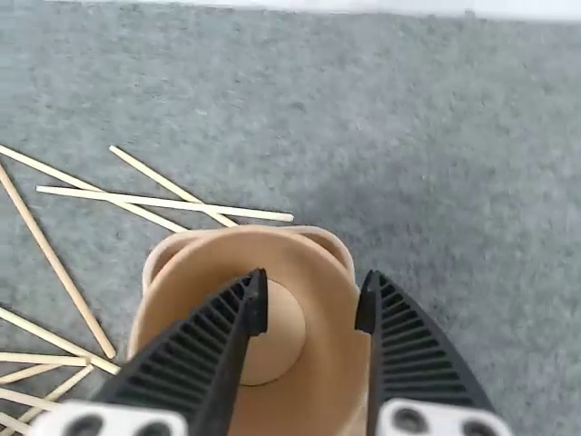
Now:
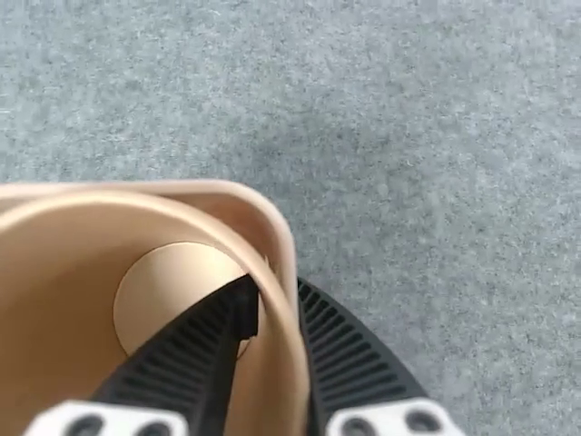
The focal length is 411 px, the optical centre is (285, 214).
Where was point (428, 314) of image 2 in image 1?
[518, 316]
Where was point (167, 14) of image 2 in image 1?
[329, 57]
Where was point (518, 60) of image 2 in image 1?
out of view
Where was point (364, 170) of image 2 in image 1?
[474, 193]
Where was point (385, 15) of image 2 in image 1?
[502, 76]
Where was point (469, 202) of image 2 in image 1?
[560, 230]
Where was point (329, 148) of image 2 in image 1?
[446, 172]
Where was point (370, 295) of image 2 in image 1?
[470, 292]
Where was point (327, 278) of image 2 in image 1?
[434, 272]
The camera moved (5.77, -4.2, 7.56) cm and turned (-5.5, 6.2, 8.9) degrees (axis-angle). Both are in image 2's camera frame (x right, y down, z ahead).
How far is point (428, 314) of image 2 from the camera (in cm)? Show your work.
Match in image 1: (518, 316)
Lens distortion: small
Corrected for the turn = (518, 316) rotated by (5.5, -6.2, -8.9) degrees = (469, 240)
Shift in y = 240 - 314 = -74 px
Pixels from centre = 240 - 214 = 26 px
Depth = (focal length * move down - pixels from centre * move ahead) / shift = (411 * (-4.2) - 26 * 7.56) / (-74) = (-1726.2 - 196.56) / (-74) = -1922.76 / (-74) = 26.0 cm
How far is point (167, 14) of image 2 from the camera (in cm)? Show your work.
Match in image 1: (329, 57)
Lens distortion: small
Corrected for the turn = (329, 57) rotated by (5.5, -6.2, -8.9) degrees = (257, 9)
Shift in x = 257 - 167 = 90 px
Pixels from centre = 257 - 285 = -28 px
Depth = (focal length * move right - pixels from centre * move ahead) / shift = (411 * 5.77 - (-28) * 7.56) / 90 = (2371.47 - (-211.68)) / 90 = 2583.15 / 90 = 28.7 cm
